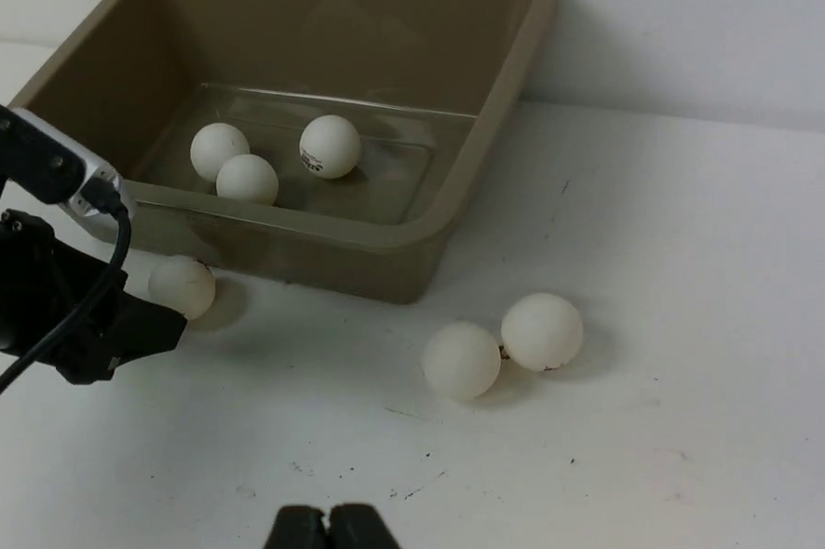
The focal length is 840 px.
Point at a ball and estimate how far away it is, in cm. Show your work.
Location: (542, 322)
Endpoints: (503, 341), (582, 322)
Span in the image = sqrt((582 - 503)**2 + (341 - 322)**2) = 81 px
Actual span ~ 4.0 cm
Depth = focal length * actual span / span in the image = 840 * 4.0 / 81 = 41.5 cm
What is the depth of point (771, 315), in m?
0.439
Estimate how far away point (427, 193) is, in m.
0.535
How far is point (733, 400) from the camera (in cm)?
41.6
